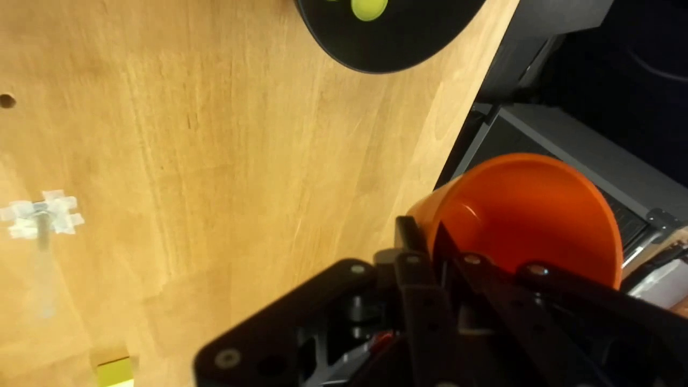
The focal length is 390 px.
Question: Distance from camera to the surface at <269, 220>: does it exceed 1000 millimeters? Answer yes or no.
Answer: No

Question: Depth estimate for the cup at <529, 209>, please. Use millimetres. Roughly is fine.
Answer: 189 millimeters

Question: Judging by depth only, is the surface at <529, 255> nearer to the viewer than the surface at <196, 257>? Answer yes or no.
Answer: Yes

Question: How far does the surface at <495, 256> lie from the point of view of this shot (millimetres)? Roughly is fine.
Answer: 203 millimeters

Question: Give the depth of the surface at <193, 52> relative to the camera. Use millimetres. Roughly is fine.
Answer: 287 millimeters

Question: Of the two, the surface at <35, 152> and the surface at <16, 318>, which is closest to the camera?
Answer: The surface at <35, 152>

Question: Please give distance of the surface at <495, 256> from the cup at <529, 209>. Use millimetres. Roughly is fine.
Answer: 30 millimeters

